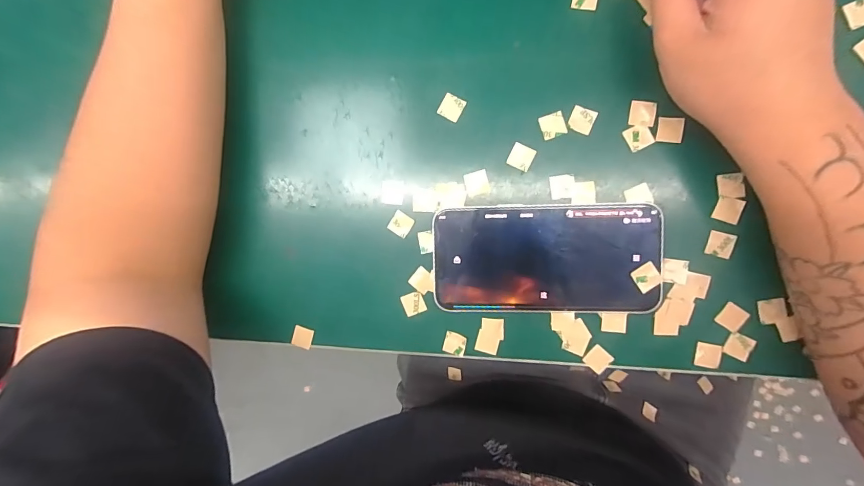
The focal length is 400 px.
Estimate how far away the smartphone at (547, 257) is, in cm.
26.5
